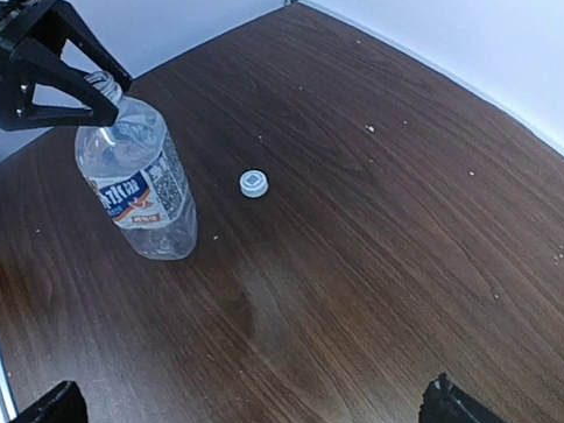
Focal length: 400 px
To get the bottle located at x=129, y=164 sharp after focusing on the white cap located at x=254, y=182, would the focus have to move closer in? yes
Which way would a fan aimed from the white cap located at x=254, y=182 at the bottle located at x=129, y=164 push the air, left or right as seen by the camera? left
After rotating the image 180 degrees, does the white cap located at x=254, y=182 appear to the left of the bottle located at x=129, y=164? yes
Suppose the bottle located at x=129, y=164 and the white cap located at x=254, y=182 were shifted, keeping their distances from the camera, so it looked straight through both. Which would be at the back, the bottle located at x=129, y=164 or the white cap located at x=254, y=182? the white cap
